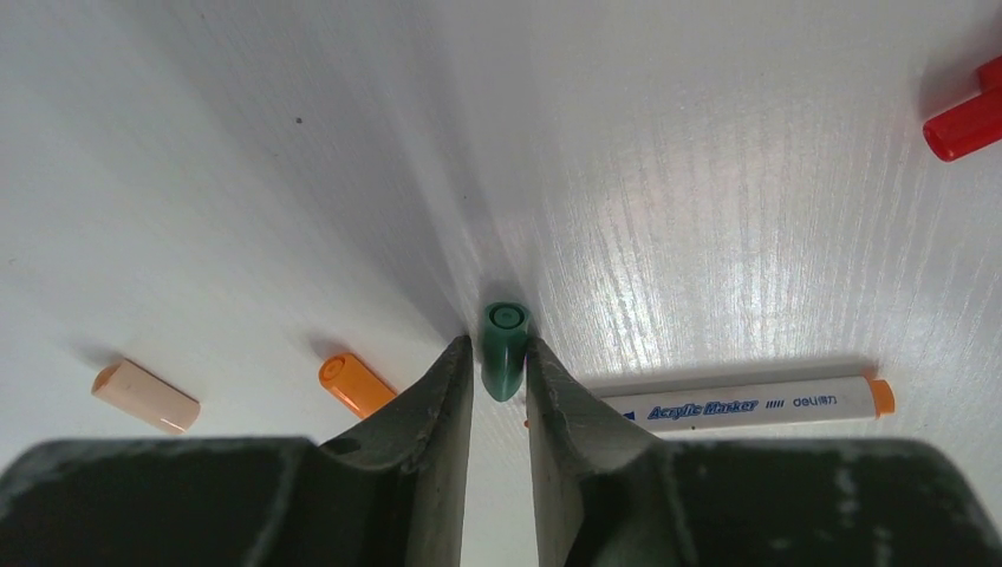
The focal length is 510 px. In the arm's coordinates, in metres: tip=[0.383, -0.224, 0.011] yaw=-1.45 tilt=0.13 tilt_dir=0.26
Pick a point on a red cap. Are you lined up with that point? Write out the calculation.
Red cap: pixel (962, 130)
Spot straight below the gripper: (498, 345)
Error right in the picture ≈ 0.084 m
Error up in the picture ≈ 0.072 m
Picture right, in the arm's axes = (cos(yaw), sin(yaw)) = (cos(-1.45), sin(-1.45)) = (0.121, -0.993)
Picture up, in the arm's axes = (-sin(yaw), cos(yaw)) = (0.993, 0.121)
Move = error right × picture right + error up × picture up = 0.084 × (0.121, -0.993) + 0.072 × (0.993, 0.121) = (0.082, -0.075) m
Goal = tip + move = (0.383, -0.224) + (0.082, -0.075) = (0.465, -0.299) m
Length of the move = √(0.082² + (-0.075)²) = 0.111 m
Lined up (within 0.02 m)? 0.111 ≥ 0.02, so no
